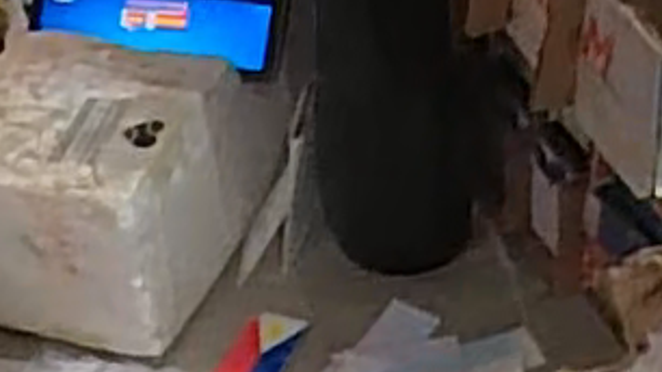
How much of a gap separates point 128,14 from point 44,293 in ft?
0.551

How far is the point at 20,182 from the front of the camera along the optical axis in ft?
2.245

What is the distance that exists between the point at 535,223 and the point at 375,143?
3.95 inches

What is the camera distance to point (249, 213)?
0.756 m

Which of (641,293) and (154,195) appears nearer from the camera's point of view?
(641,293)

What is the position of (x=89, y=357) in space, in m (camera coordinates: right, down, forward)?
(-0.129, 0.092, 0.733)

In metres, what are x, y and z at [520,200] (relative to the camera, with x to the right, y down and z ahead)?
(0.107, 0.008, 0.764)

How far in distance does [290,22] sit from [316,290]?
0.523 ft

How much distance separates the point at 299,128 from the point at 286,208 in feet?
0.154

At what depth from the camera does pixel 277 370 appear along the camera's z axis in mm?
727

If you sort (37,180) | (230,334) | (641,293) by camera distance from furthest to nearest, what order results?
(230,334), (37,180), (641,293)

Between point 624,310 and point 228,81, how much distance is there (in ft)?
1.718

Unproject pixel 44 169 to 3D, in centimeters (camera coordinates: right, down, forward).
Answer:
(-14.4, -0.8, 68.3)

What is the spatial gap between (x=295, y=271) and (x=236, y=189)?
63 mm

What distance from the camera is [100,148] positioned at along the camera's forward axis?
0.691 metres

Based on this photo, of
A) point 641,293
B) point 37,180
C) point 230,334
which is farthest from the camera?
point 230,334

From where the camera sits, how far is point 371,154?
764 millimetres

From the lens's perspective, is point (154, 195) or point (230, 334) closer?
point (154, 195)

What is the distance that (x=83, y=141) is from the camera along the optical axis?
69.3 centimetres

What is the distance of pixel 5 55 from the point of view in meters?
0.774

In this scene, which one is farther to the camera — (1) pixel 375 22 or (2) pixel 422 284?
(2) pixel 422 284

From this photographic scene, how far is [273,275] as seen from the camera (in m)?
0.771

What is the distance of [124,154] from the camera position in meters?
0.691
